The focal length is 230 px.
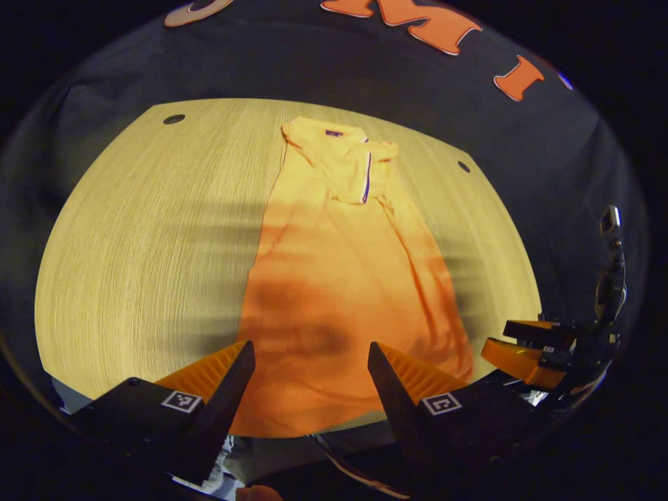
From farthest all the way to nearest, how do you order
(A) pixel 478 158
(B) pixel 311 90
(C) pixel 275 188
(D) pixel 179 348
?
(A) pixel 478 158 > (B) pixel 311 90 > (C) pixel 275 188 > (D) pixel 179 348

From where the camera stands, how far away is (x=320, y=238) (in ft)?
0.97

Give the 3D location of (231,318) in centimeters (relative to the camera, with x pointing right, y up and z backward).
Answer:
(-11.0, -8.3, -21.2)

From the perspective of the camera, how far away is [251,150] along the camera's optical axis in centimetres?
35.4

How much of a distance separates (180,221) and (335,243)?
217mm

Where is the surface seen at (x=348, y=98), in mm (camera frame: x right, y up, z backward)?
(52, 489, -492)

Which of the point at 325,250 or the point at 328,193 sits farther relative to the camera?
the point at 328,193

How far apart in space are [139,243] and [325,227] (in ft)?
0.86

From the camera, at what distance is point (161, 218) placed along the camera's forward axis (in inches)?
9.36

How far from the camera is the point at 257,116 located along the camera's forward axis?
42.4cm

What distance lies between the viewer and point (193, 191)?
275mm

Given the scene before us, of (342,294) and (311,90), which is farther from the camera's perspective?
(311,90)

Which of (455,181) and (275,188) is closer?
(275,188)

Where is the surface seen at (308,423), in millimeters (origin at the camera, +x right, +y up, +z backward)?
(-23, -218, -175)

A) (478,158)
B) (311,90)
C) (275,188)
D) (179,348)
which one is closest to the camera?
(179,348)

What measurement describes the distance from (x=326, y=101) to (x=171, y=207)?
0.53 metres

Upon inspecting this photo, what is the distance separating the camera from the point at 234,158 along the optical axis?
33.2 centimetres

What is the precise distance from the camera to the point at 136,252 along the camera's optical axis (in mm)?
203

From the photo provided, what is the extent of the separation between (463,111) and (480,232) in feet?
1.54

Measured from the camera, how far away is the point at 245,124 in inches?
15.57

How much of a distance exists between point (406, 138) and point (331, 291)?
57.3 cm

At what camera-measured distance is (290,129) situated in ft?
1.33

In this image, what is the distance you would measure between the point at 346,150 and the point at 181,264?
1.236ft
